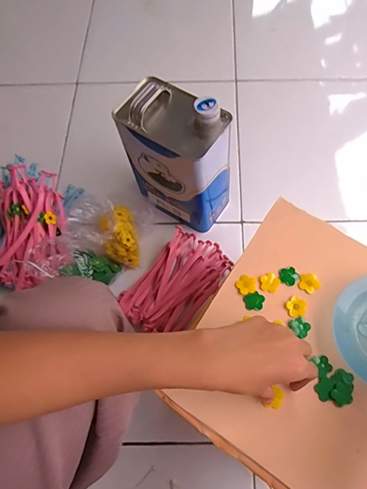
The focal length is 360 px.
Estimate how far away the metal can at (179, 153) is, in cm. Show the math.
Endpoints: (147, 77), (207, 231)
Physical size ≈ 29.8 cm
Size in the image = √((207 − 147)² + (231 − 77)²) = 165 px
Depth = focal length × physical size / size in the image = 360 × 29.8 / 165 = 65.0 cm
